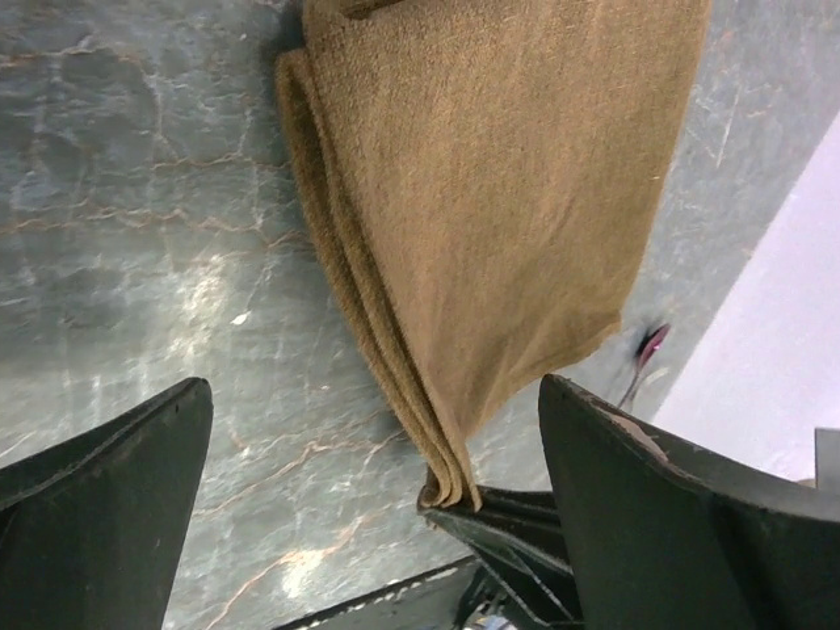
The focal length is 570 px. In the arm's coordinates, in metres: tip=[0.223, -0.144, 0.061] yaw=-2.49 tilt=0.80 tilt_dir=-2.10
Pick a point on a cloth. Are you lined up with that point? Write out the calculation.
Cloth: at (483, 112)
Spot straight below the gripper: (255, 305)
Offset right in the picture ≈ 0.089 m
Offset up in the picture ≈ 0.046 m
Picture right, in the arm's axes = (cos(yaw), sin(yaw)) = (cos(-2.49), sin(-2.49)) = (-0.795, -0.606)
Picture up, in the arm's axes = (-sin(yaw), cos(yaw)) = (0.606, -0.795)
Move = offset right * picture right + offset up * picture up = 0.089 * (-0.795, -0.606) + 0.046 * (0.606, -0.795) = (-0.043, -0.091) m
Goal = tip + move = (0.223, -0.144) + (-0.043, -0.091) = (0.180, -0.235) m
Distance to move = sqrt((-0.043)^2 + (-0.091)^2) = 0.101 m
Lined up (within 0.02 m)? 0.101 >= 0.02, so no
